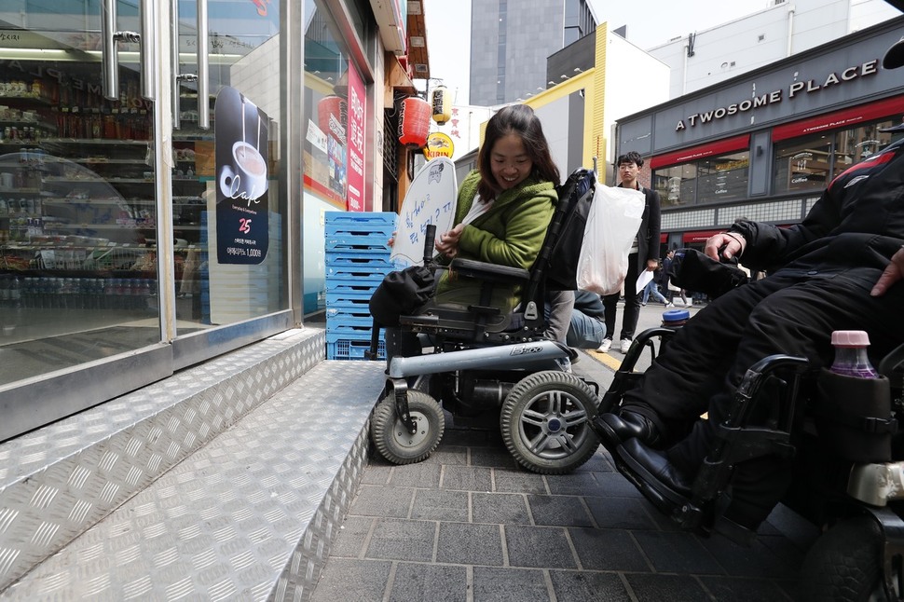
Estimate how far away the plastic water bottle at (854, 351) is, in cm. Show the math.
Edge pixels: (854, 330), (854, 377)
Actual size ≈ 12.0 cm
Size in pixels = 377 − 330 = 47 px
Focal length ≈ 470 px
Depth = focal length × actual size / size in pixels = 470 × 12.0 / 47 = 120.0 cm
